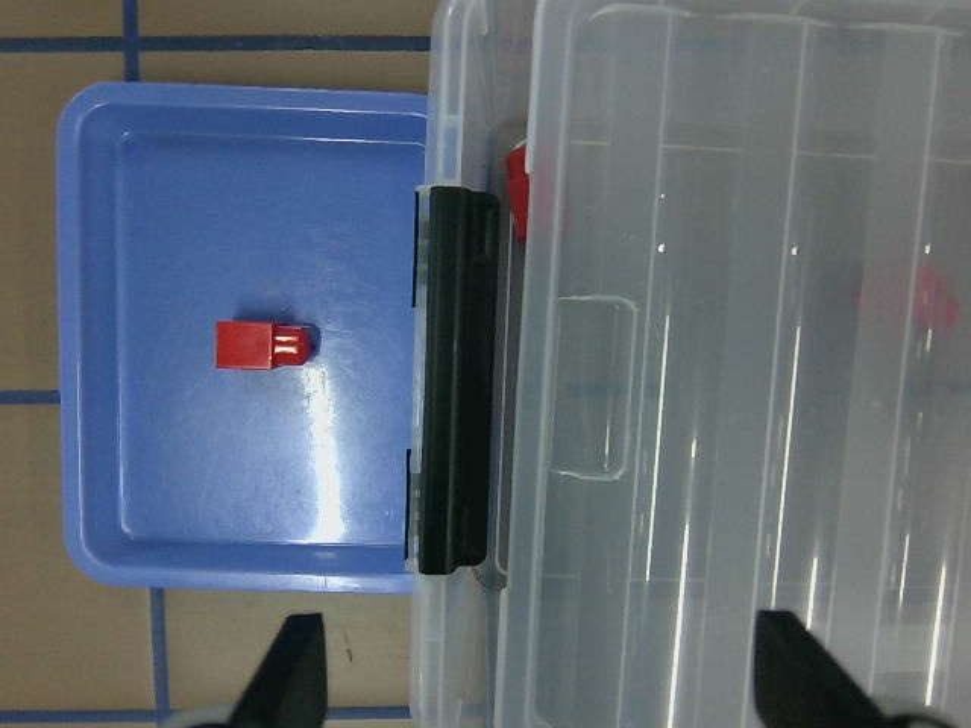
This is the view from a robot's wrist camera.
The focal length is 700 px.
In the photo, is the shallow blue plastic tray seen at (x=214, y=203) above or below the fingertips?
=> above
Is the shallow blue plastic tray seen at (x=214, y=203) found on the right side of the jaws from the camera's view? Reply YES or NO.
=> NO
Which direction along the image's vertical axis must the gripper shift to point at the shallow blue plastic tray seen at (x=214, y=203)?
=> up
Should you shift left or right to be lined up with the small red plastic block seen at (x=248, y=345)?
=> left
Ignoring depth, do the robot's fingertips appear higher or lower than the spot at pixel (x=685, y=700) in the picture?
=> higher
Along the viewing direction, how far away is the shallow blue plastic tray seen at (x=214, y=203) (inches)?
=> 18.8
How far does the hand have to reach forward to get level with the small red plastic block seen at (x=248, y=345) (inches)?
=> 11.8
